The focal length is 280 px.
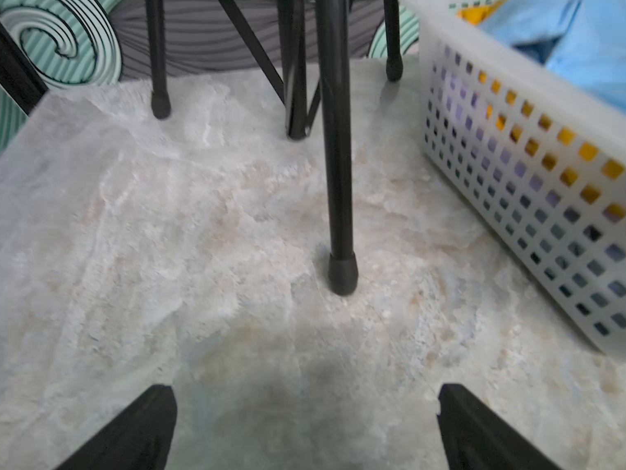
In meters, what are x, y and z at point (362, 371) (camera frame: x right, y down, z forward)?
(0.026, 0.068, 0.146)

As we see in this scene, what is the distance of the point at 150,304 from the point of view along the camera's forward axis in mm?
167

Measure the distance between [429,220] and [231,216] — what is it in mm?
146

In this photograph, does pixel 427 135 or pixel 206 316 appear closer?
pixel 206 316

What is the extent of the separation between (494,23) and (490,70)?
5.6 centimetres

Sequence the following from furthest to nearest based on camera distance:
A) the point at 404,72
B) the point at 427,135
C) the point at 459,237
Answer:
the point at 404,72
the point at 427,135
the point at 459,237

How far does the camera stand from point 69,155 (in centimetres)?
25.1

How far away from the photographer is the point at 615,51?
145 millimetres

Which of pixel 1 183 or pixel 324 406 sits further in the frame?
pixel 1 183

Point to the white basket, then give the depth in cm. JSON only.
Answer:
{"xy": [514, 190], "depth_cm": 15.9}

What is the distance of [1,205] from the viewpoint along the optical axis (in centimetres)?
21.6

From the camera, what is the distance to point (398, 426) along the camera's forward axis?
0.435 feet

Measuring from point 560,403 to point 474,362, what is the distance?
0.041 m

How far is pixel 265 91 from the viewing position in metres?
0.308

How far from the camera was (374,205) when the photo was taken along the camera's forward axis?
21.1 centimetres

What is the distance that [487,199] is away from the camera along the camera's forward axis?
0.597 feet

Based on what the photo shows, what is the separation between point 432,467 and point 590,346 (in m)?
0.110

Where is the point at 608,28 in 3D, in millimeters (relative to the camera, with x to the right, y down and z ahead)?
(155, -102, 149)
